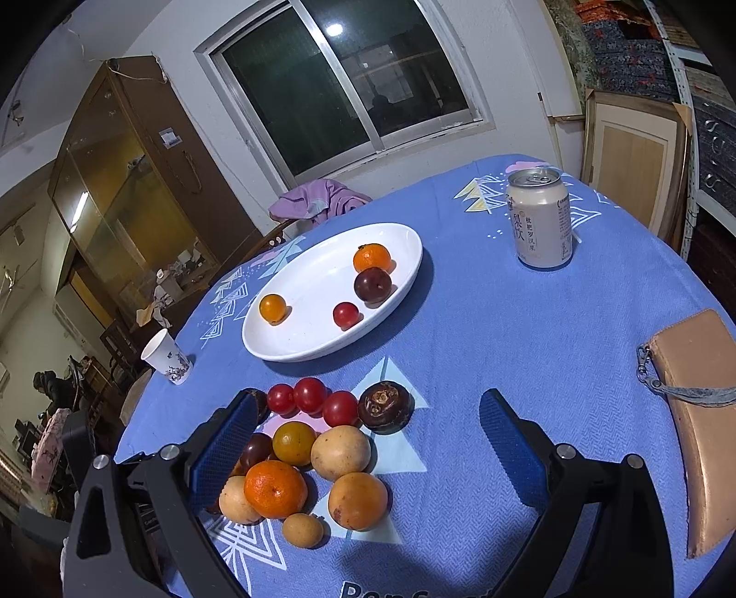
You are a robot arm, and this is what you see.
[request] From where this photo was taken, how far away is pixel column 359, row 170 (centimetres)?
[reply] About 131.3 centimetres from the camera.
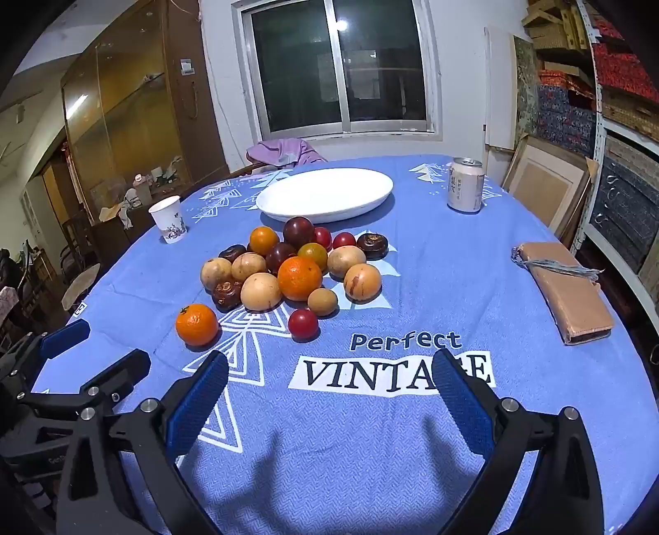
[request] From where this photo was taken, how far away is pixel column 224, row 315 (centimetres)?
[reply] About 27.3 centimetres from the camera.
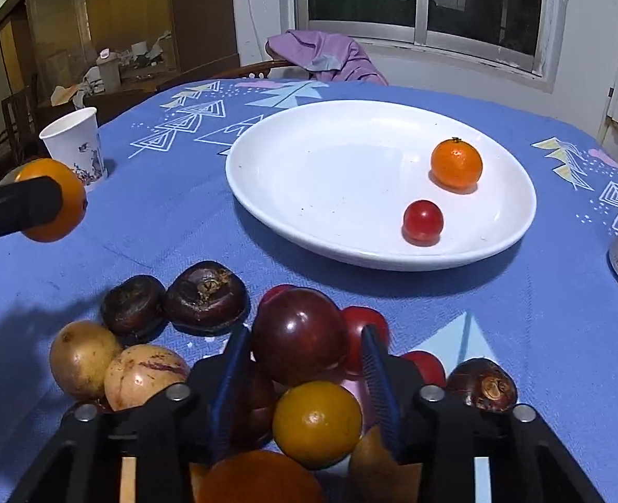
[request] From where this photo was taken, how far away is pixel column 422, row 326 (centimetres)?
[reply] About 17.2 centimetres from the camera.
